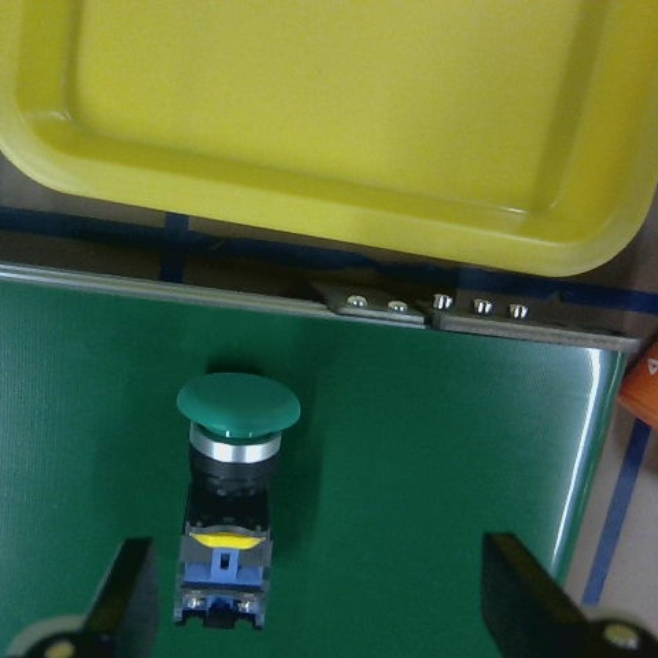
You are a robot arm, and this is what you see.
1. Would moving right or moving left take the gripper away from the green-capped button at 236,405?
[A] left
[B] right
B
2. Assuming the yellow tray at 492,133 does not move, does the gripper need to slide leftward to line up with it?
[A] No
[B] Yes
A
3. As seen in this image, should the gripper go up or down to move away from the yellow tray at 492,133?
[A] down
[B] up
A
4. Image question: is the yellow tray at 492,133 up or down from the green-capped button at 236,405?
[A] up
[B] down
A
